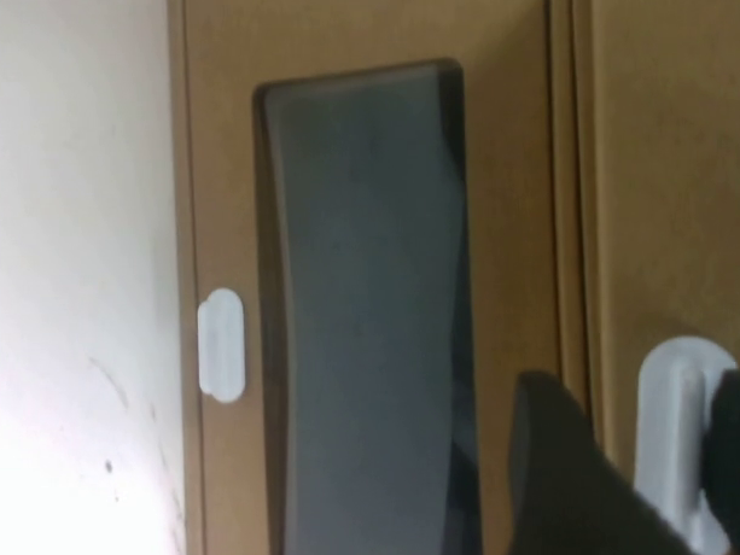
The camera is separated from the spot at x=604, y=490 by 7.3 centimetres.
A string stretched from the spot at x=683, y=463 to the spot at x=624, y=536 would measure 5.8 centimetres.
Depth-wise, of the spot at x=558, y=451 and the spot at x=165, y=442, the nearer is the spot at x=558, y=451.
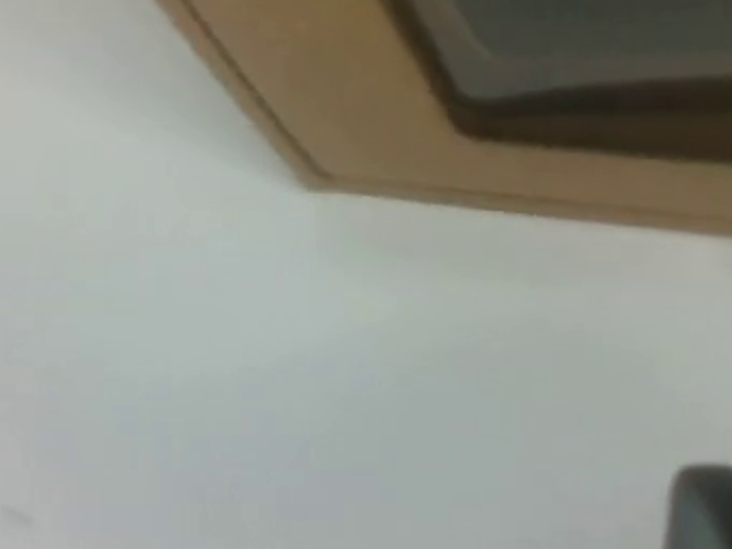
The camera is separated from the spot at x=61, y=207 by 38.6 centimetres.
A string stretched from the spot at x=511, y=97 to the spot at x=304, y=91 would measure 4.6 centimetres.
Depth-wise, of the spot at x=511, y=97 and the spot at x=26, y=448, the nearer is the spot at x=511, y=97.
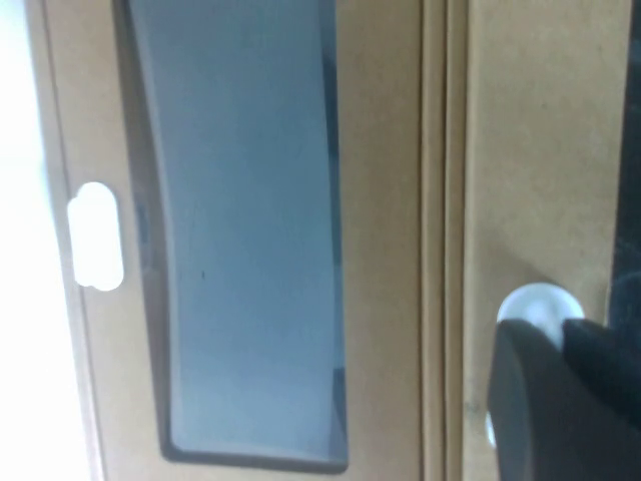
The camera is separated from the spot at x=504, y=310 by 12.8 centimetres.
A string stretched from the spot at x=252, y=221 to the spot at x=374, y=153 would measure 3.2 centimetres.
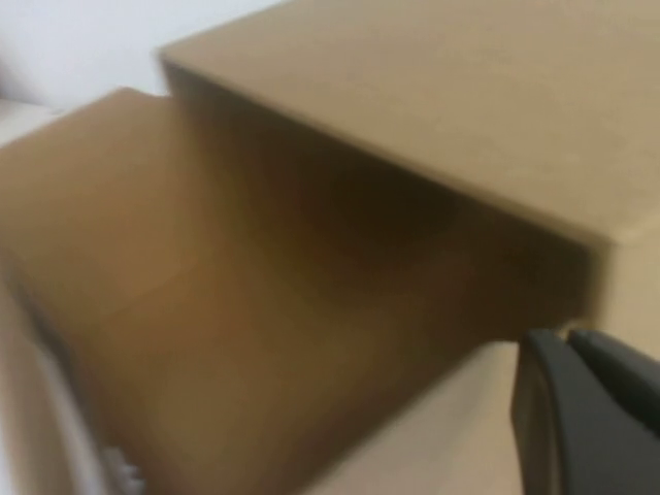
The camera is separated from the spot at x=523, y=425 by 10.9 centimetres.
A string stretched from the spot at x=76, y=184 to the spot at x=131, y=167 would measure 2.9 centimetres.
